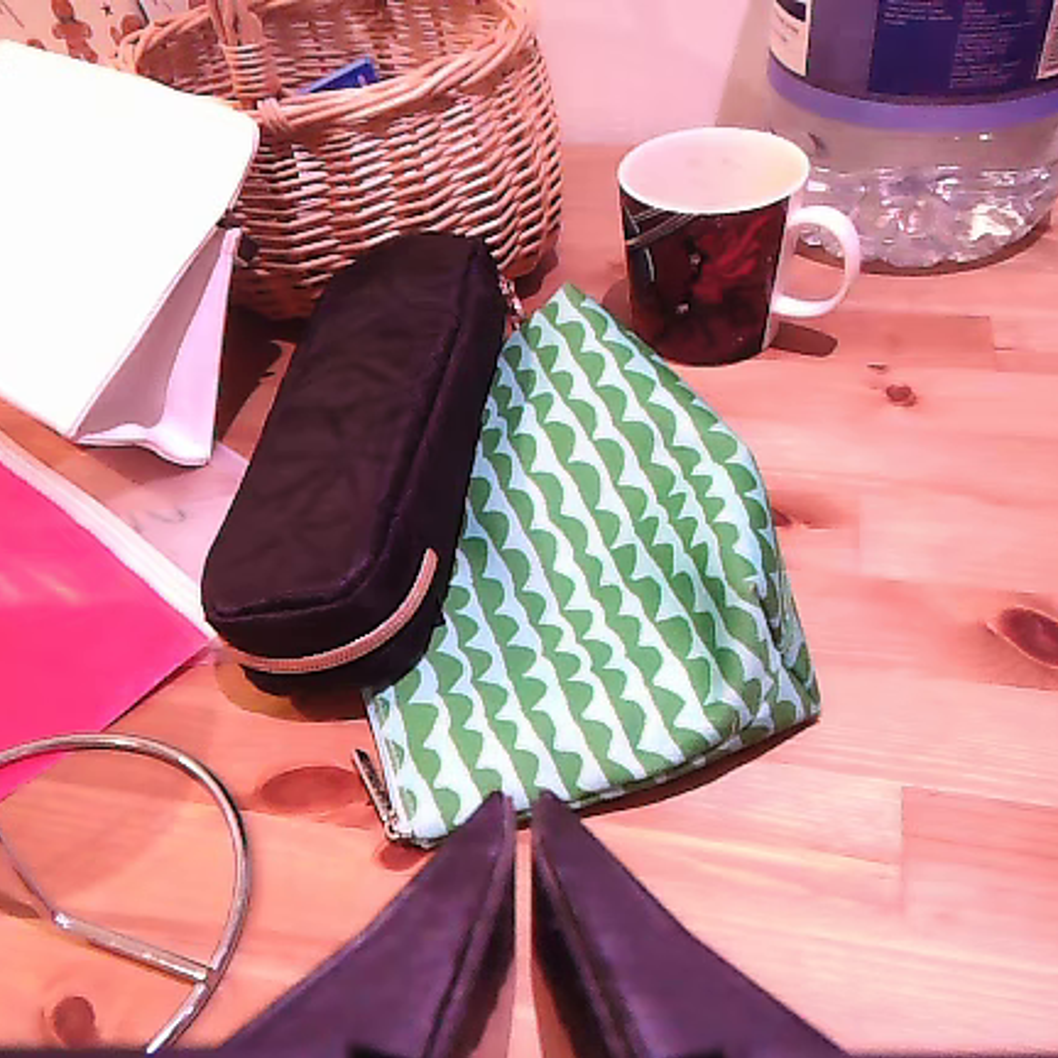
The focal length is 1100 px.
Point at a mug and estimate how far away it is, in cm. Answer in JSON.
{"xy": [709, 233], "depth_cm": 46.3}
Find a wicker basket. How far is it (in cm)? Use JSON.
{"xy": [353, 126], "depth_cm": 47.6}
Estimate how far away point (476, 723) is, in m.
0.352
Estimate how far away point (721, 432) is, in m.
0.398
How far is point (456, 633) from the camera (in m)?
0.389
